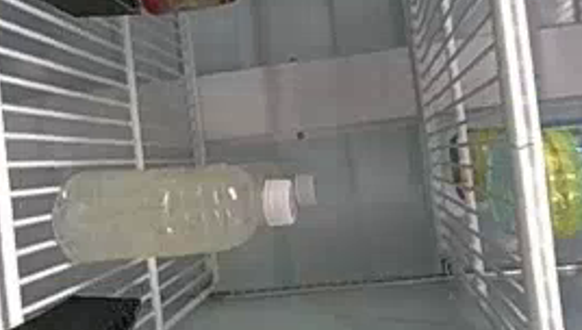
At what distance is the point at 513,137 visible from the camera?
0.22 meters

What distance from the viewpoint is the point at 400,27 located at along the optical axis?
57.4cm

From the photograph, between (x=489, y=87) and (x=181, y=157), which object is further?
(x=181, y=157)

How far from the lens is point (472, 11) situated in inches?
21.44

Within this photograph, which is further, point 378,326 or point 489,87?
point 489,87

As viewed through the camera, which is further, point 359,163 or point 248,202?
point 359,163

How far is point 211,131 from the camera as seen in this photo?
59.2 centimetres

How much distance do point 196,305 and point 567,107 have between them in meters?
0.49

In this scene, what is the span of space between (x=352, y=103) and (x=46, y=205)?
0.40m

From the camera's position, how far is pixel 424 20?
0.53m

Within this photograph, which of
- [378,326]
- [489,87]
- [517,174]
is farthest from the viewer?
[489,87]

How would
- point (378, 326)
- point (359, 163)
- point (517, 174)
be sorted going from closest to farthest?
point (517, 174) → point (378, 326) → point (359, 163)

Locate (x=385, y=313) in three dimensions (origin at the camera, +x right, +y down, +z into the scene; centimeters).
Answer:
(8.9, 14.0, 44.3)

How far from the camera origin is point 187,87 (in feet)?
1.93

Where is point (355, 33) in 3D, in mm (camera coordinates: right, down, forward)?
(80, -164, 581)

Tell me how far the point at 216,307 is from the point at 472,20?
0.45m

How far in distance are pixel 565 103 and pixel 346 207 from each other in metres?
0.28

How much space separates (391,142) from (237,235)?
323 millimetres

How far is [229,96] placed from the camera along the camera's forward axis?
1.924 ft

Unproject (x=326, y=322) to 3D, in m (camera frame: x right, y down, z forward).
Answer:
(0.034, 0.147, 0.442)

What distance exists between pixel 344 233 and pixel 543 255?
1.221 ft

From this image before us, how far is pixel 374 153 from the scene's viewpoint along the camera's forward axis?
58.1 cm

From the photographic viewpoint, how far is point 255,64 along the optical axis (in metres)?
0.60
